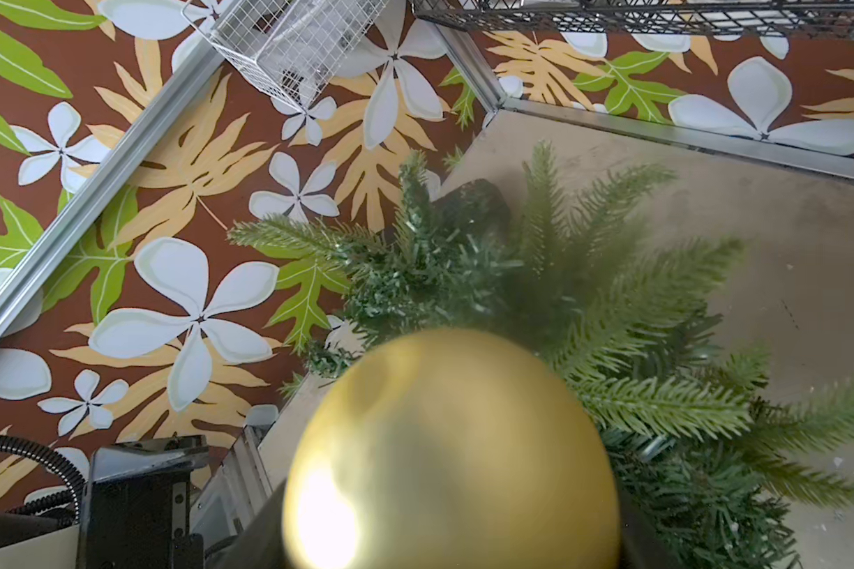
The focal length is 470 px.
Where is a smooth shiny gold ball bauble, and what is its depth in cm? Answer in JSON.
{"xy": [450, 516], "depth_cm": 6.9}
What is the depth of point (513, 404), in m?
0.08
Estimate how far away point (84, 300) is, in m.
0.63
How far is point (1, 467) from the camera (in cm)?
63.1
